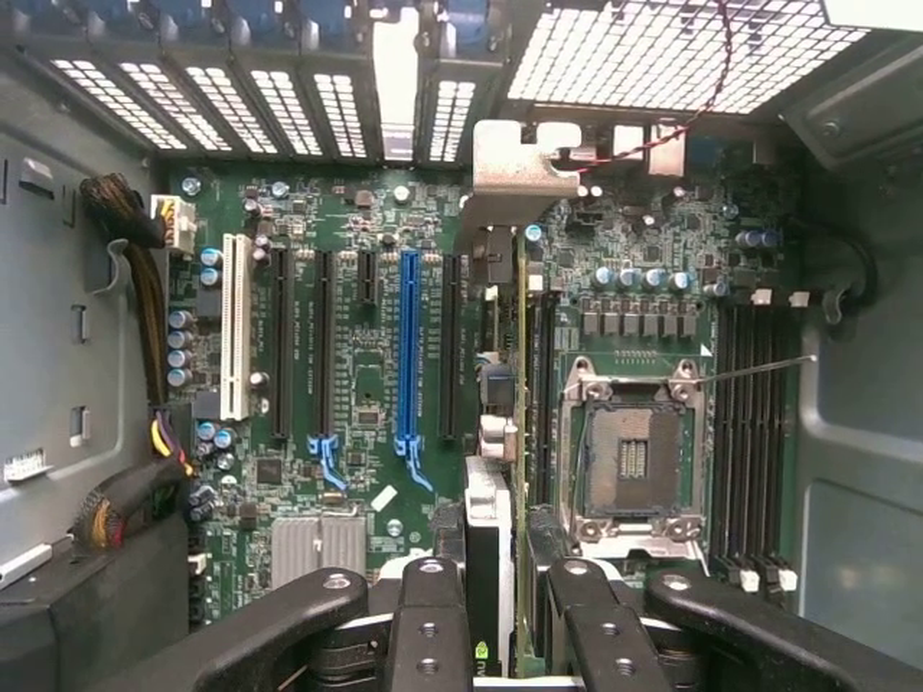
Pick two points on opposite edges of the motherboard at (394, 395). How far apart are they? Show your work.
Real span ≈ 27.1 cm
Edges: (172, 395), (713, 395)
Apparent span = 713 - 172 = 541 px
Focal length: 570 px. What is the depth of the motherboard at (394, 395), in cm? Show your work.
Distance from the camera = focal length * real span / apparent span = 570 * 27.1 / 541 = 28.6 cm
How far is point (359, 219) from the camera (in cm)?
27.8
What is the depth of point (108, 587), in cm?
18.7
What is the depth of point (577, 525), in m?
0.285
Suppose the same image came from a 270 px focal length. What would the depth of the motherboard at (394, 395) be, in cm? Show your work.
Distance from the camera = focal length * real span / apparent span = 270 * 27.1 / 541 = 13.5 cm
